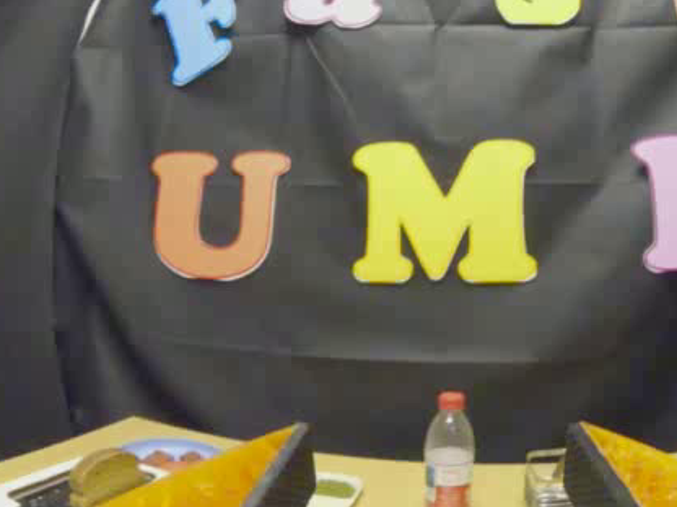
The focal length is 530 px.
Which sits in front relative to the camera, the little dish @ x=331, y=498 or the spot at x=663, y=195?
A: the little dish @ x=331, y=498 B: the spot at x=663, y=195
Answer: A: the little dish @ x=331, y=498
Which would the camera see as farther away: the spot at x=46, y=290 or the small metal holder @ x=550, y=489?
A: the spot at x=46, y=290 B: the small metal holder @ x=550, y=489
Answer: A: the spot at x=46, y=290
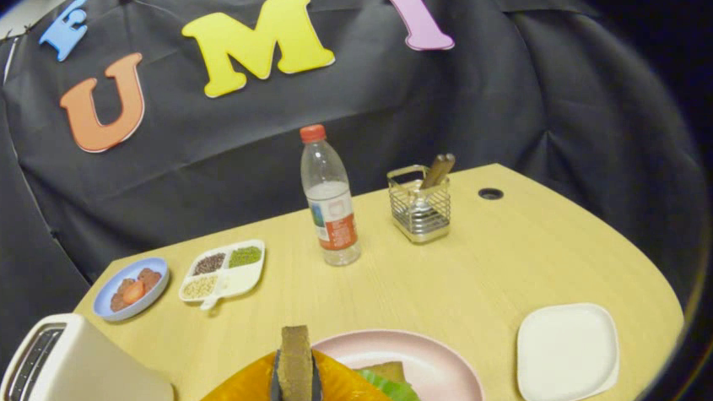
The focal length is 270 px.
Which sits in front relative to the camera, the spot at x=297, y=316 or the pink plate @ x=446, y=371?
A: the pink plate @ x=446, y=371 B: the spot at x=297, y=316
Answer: A: the pink plate @ x=446, y=371
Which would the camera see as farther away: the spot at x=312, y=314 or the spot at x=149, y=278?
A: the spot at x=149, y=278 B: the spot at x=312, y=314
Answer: A: the spot at x=149, y=278
